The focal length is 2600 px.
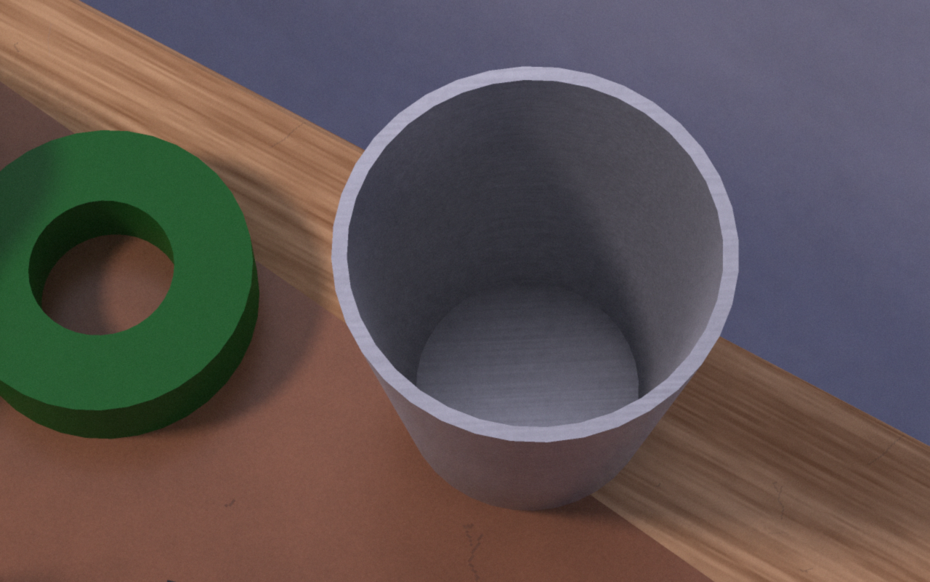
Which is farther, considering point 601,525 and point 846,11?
point 846,11

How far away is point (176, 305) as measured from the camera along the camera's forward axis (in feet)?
1.86

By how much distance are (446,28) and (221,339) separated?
0.57m

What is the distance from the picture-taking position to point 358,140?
1286 millimetres

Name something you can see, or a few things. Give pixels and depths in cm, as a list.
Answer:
- cup (533, 276): 58.3 cm

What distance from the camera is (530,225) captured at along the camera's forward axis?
0.56m

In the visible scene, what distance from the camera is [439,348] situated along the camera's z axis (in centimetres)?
57.9

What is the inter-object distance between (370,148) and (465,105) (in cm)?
2.3

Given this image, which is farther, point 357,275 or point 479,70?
point 479,70

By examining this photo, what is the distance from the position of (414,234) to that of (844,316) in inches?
25.14

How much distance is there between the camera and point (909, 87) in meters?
0.95

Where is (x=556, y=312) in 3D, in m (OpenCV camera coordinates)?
(0.020, 0.005, 0.582)

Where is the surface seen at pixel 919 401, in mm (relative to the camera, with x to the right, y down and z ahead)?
(209, 51, 1195)

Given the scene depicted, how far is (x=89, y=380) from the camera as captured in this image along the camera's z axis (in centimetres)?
56.1

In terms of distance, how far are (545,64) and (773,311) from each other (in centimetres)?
17.8

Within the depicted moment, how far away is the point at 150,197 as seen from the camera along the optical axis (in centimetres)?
57.7

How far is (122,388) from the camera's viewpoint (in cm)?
56.0

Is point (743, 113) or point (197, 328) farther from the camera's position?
point (743, 113)
